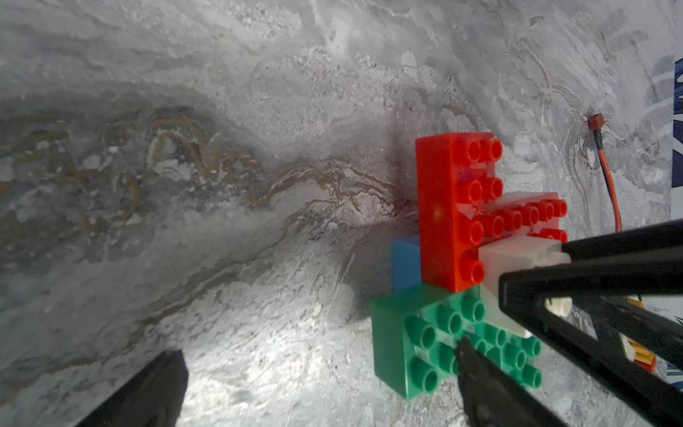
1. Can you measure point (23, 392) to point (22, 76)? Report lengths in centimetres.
8.6 centimetres.
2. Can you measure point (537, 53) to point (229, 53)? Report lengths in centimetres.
24.0 centimetres.
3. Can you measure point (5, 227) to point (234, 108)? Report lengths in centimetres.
7.5 centimetres.
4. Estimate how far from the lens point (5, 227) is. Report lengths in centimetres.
7.6 centimetres.
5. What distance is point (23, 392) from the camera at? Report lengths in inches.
3.2 inches.
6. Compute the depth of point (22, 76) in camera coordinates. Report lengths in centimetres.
7.6 centimetres.
